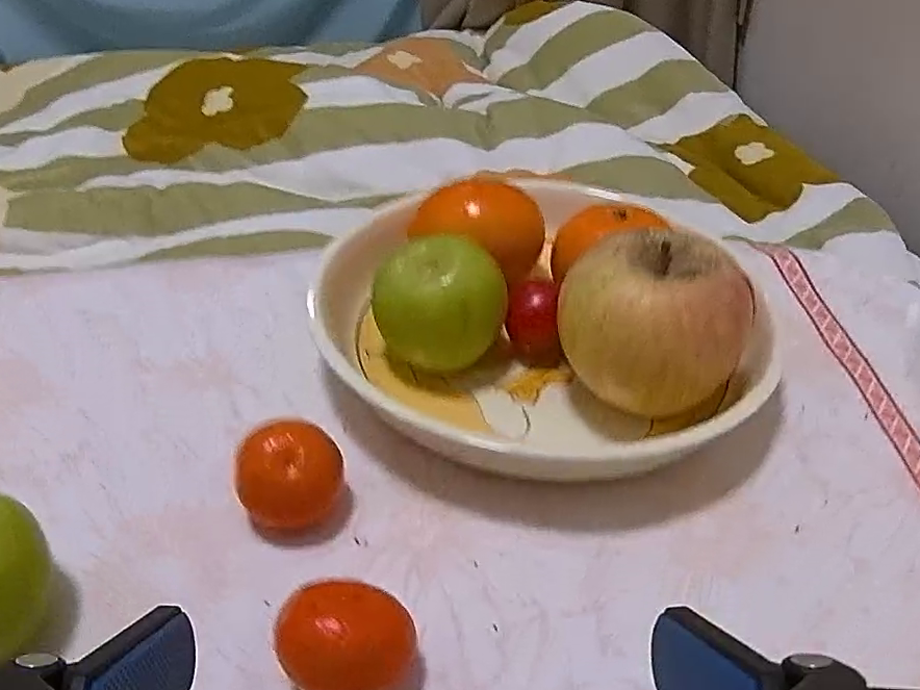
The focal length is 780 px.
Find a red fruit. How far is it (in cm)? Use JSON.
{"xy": [530, 320], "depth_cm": 30.7}
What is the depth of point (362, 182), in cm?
82.2
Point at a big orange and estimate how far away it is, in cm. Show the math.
Position in the image: (489, 211)
Edges: (427, 195), (543, 248)
Apparent size = sqrt((543 - 427)^2 + (248 - 195)^2) = 128 px
Actual size: about 5.7 cm
Depth = focal length * actual size / apparent size = 780 * 5.7 / 128 = 34.7 cm
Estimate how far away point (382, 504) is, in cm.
27.3
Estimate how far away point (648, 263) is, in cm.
26.3
